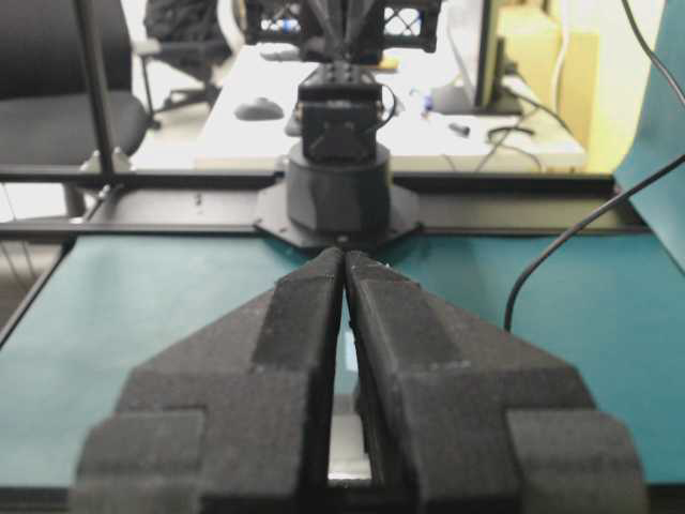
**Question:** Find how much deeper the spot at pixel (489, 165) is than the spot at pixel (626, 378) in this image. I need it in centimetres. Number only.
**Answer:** 49.9

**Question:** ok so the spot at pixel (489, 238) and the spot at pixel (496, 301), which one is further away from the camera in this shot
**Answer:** spot at pixel (489, 238)

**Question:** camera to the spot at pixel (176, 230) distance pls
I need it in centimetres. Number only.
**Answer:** 76.6

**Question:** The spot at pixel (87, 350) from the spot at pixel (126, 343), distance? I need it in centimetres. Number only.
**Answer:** 3.2

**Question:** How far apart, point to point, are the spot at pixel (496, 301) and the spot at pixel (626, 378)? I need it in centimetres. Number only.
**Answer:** 13.4

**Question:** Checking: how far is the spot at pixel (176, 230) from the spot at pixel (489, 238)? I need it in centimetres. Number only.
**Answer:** 34.5

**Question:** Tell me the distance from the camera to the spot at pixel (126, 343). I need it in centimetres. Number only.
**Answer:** 59.2

